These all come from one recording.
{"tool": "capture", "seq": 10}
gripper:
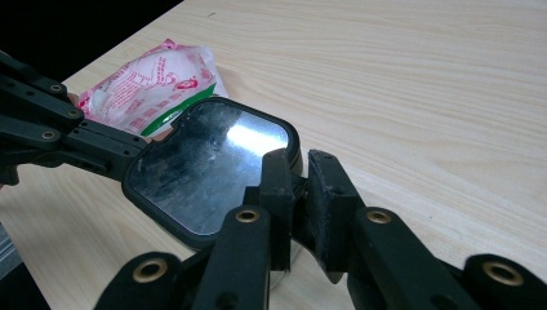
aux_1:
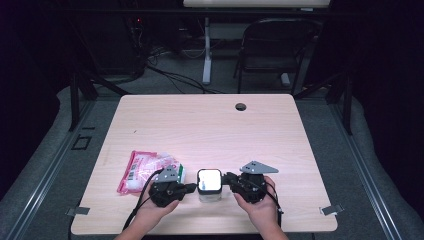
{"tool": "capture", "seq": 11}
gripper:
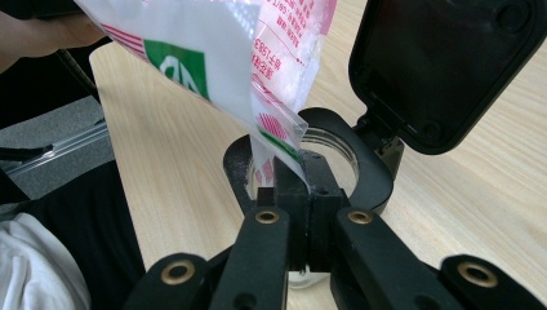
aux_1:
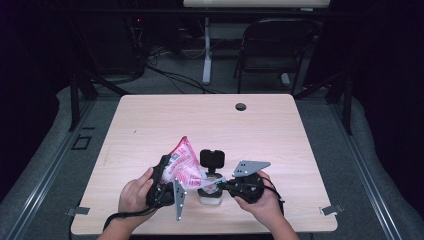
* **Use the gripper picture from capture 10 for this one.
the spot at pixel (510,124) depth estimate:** 0.21 m
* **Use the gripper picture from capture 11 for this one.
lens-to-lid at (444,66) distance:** 0.11 m
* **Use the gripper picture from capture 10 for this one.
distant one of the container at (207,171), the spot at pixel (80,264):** the spot at pixel (80,264)
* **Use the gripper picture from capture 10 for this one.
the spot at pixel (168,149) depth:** 0.13 m
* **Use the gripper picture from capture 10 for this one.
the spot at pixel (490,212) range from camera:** 0.18 m
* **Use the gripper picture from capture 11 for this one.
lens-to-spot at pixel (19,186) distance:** 1.14 m
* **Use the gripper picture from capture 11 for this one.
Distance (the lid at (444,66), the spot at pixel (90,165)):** 1.34 m
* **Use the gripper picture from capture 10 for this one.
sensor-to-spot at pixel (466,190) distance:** 0.19 m
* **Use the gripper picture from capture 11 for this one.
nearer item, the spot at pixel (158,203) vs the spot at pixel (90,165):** the spot at pixel (158,203)
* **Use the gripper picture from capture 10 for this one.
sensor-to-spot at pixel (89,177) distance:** 0.28 m
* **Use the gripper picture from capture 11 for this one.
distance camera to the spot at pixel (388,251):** 0.06 m
